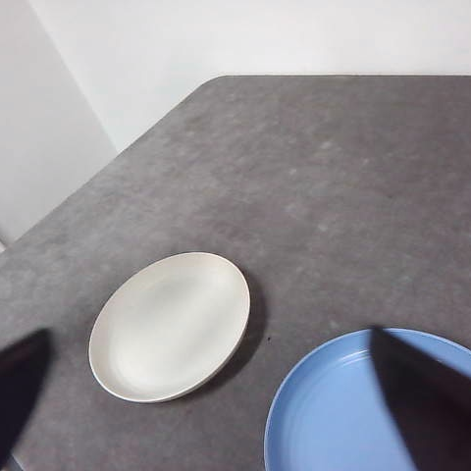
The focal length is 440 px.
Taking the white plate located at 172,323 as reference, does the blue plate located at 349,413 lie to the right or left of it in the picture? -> right
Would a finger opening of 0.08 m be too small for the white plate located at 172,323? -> yes
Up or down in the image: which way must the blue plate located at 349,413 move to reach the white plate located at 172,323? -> up
